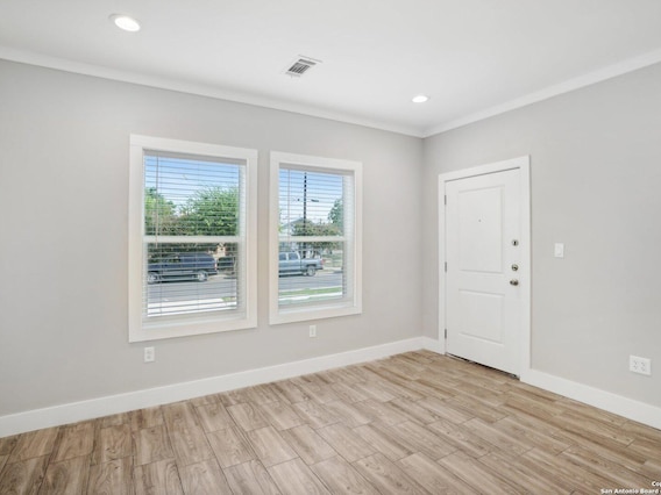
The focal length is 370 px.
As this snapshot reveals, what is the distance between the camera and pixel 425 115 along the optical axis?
4.00 m

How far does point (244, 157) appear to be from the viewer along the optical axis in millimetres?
3356

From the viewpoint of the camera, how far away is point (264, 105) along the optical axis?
11.4 ft

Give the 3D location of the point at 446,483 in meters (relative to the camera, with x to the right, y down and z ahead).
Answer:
(0.64, 1.30, 2.03)

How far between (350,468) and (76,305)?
7.40ft

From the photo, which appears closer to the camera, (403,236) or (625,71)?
(625,71)

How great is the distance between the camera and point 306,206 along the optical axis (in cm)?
381

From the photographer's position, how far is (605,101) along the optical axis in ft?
9.56

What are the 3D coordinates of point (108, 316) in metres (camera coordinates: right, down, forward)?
(-1.71, 0.53, 2.83)

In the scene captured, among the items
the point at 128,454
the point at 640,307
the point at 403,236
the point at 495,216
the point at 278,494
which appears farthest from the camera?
the point at 403,236

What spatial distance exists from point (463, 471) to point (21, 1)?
367cm

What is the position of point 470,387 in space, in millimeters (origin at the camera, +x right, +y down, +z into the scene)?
(1274, 1276, 3364)

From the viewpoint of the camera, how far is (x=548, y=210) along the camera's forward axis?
10.8ft

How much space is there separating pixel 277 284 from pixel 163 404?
138cm

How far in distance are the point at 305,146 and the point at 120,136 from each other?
5.35 feet

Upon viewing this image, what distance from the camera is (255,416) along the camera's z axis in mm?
2810

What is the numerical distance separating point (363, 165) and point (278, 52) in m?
1.69

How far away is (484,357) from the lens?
12.7 ft

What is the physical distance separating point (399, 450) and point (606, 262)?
2.17 m

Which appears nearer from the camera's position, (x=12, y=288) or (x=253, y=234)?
(x=12, y=288)

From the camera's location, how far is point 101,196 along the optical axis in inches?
110

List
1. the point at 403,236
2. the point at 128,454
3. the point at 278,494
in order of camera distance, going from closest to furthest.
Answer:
the point at 278,494, the point at 128,454, the point at 403,236

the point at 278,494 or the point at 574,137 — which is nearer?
the point at 278,494
